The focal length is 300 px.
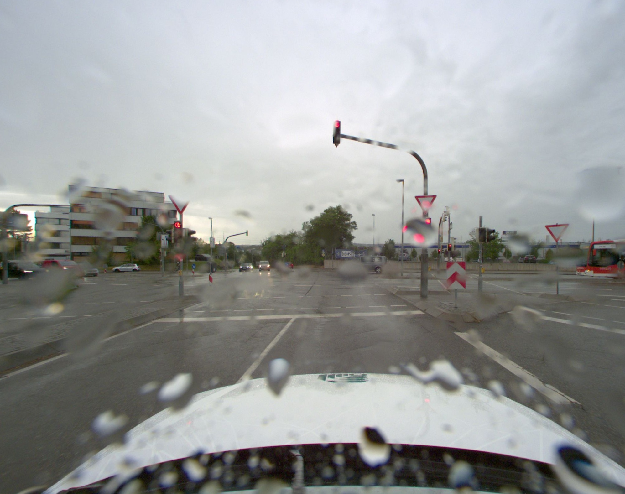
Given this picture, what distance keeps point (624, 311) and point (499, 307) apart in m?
4.72

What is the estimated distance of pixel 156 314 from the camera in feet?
28.6

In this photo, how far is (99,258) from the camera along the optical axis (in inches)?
2402

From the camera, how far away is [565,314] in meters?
7.83

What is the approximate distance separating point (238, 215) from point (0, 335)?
7386 mm

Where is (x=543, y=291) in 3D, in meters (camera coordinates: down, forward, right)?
(2.12, 13.63, 11.15)

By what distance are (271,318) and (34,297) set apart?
1240cm

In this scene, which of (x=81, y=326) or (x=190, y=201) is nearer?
(x=81, y=326)

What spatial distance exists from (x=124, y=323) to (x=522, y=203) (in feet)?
48.2

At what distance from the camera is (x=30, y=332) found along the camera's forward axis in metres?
7.55

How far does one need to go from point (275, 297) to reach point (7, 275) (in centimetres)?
2368

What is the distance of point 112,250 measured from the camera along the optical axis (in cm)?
6693

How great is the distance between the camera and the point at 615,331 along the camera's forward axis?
595 cm

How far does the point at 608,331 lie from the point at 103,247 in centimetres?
7247

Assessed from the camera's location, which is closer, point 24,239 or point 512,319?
point 512,319

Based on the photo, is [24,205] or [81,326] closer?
[81,326]

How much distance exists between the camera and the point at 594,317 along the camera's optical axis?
745cm

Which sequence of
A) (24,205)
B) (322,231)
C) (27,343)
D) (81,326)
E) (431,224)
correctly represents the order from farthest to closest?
1. (322,231)
2. (24,205)
3. (431,224)
4. (81,326)
5. (27,343)

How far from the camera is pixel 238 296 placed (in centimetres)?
1317

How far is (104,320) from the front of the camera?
746cm

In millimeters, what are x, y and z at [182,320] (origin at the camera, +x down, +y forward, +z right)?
(1904, 8162, -3316)

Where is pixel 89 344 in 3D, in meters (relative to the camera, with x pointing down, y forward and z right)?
(1.82, 6.05, -4.15)

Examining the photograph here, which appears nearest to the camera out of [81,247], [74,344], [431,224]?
[74,344]
